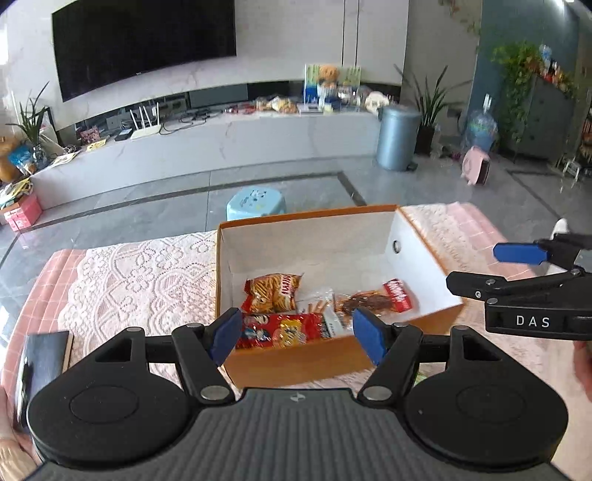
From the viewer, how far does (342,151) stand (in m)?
1.730

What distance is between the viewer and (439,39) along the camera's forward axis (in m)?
1.461

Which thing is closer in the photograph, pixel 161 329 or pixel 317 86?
pixel 161 329

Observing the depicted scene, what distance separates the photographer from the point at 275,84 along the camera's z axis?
5.284 ft

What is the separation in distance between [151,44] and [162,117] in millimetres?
512

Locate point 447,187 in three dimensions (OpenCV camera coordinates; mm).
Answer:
(946, -379, 1544)

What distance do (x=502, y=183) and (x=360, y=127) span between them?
3.984ft

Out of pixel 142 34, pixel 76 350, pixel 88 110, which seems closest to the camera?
pixel 76 350

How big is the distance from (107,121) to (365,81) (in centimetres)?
181.1

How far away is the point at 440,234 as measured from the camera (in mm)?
563

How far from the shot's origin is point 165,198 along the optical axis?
1417 millimetres

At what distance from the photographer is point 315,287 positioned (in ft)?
1.488

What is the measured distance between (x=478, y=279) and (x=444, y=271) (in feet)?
0.619

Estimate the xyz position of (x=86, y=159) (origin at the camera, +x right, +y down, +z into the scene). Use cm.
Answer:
(-133.4, -55.4, 129.7)

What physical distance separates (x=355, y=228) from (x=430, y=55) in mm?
2040

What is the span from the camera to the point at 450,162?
1823 mm

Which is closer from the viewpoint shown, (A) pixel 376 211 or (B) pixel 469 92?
(A) pixel 376 211

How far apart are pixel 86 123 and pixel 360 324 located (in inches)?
84.53

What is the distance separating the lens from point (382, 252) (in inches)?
20.14

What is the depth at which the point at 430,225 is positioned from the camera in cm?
58.4

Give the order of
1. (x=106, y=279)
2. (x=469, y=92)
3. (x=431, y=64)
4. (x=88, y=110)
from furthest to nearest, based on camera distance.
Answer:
1. (x=469, y=92)
2. (x=431, y=64)
3. (x=88, y=110)
4. (x=106, y=279)

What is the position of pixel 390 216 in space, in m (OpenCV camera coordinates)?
(0.157, -0.054, 0.454)

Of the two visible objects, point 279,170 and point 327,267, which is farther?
point 279,170
